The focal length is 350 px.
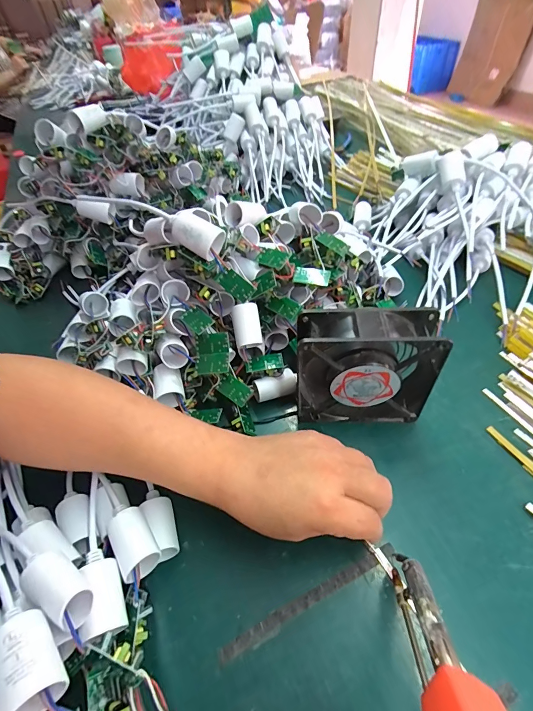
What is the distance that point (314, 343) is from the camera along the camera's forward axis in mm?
278

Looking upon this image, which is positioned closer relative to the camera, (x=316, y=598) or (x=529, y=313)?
(x=316, y=598)

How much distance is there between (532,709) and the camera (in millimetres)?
219

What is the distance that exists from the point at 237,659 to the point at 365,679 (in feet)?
0.283

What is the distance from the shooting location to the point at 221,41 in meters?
0.740

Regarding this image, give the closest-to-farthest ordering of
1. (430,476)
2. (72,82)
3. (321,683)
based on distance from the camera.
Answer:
(321,683) → (430,476) → (72,82)

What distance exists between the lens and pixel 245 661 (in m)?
0.244

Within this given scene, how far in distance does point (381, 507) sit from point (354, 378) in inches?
4.10

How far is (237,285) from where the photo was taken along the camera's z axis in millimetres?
345

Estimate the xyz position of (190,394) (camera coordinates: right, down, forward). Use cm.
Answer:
(-8.3, 4.2, 38.4)

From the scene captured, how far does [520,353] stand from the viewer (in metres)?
0.396

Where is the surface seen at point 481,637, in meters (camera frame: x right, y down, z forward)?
(0.149, 0.195, 0.244)

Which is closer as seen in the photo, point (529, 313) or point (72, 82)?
point (529, 313)

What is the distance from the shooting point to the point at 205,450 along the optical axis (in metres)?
0.261

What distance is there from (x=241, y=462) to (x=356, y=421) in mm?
151

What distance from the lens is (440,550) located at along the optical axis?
282 mm

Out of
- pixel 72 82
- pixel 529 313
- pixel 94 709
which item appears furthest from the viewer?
pixel 72 82

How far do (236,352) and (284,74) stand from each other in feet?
2.452

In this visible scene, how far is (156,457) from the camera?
256 millimetres

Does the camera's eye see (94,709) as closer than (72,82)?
Yes

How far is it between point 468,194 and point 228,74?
56.8 centimetres

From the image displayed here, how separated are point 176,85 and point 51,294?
555 mm

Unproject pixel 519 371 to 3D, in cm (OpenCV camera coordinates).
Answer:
(27.0, 1.7, 37.7)
